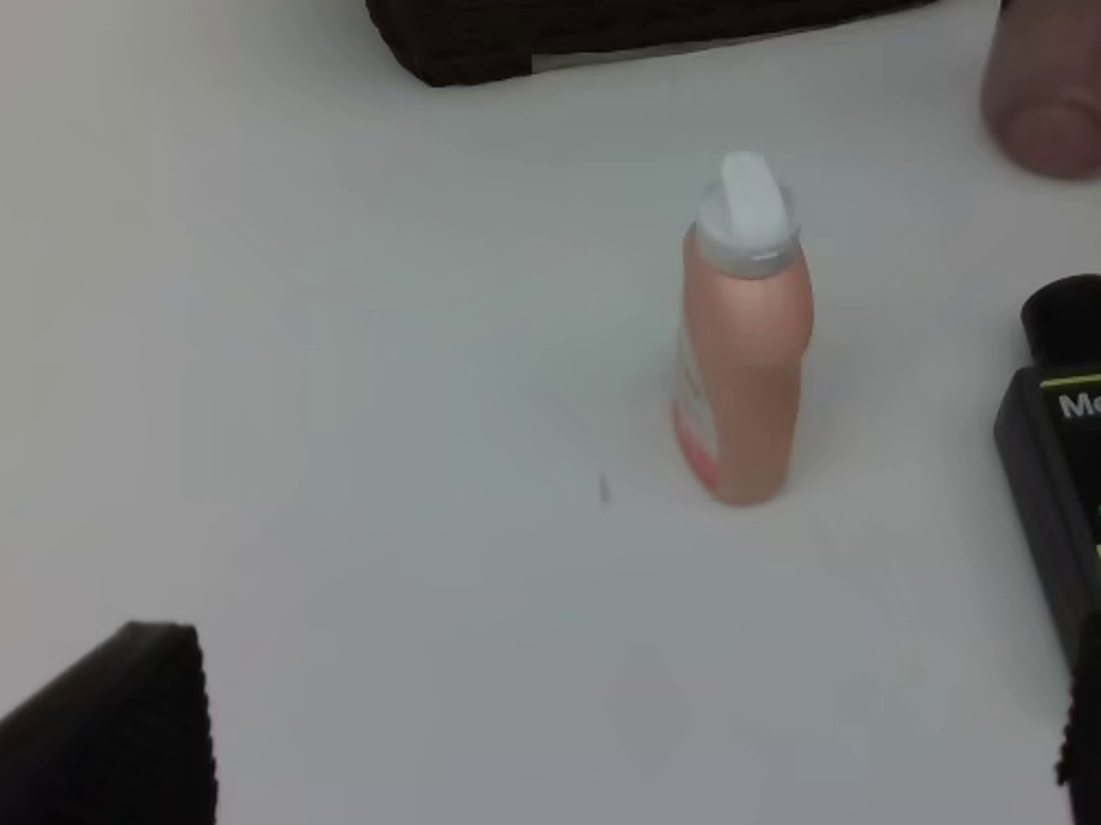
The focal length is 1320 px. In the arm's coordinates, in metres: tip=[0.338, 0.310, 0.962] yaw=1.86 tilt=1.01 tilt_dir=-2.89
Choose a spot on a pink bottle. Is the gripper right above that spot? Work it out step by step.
Pink bottle: pixel (740, 349)
Spot straight below the gripper: below the image
Error right in the image ≈ 0.046 m
Error up in the image ≈ 0.153 m
Image right, in the arm's axes = (cos(yaw), sin(yaw)) = (cos(1.86), sin(1.86)) = (-0.285, 0.958)
Image up, in the arm's axes = (-sin(yaw), cos(yaw)) = (-0.958, -0.285)
Move = error right × image right + error up × image up = 0.046 × (-0.285, 0.958) + 0.153 × (-0.958, -0.285) = (-0.160, 0.000) m
Target = tip + move = (0.338, 0.310) + (-0.160, 0.000) = (0.178, 0.310) m
Distance to move = √((-0.160)² + 0.000²) = 0.160 m
Lined up (within 0.02 m)? 0.160 ≥ 0.02, so no
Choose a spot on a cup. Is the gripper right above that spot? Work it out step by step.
Cup: pixel (1097, 20)
Spot straight below the gripper: below the image
Error right in the image ≈ 0.170 m
Error up in the image ≈ 0.282 m
Image right, in the arm's axes = (cos(yaw), sin(yaw)) = (cos(1.86), sin(1.86)) = (-0.285, 0.958)
Image up, in the arm's axes = (-sin(yaw), cos(yaw)) = (-0.958, -0.285)
Move = error right × image right + error up × image up = 0.170 × (-0.285, 0.958) + 0.282 × (-0.958, -0.285) = (-0.319, 0.082) m
Target = tip + move = (0.338, 0.310) + (-0.319, 0.082) = (0.019, 0.392) m
Distance to move = √((-0.319)² + 0.082²) = 0.329 m
Lined up (within 0.02 m)? 0.329 ≥ 0.02, so no
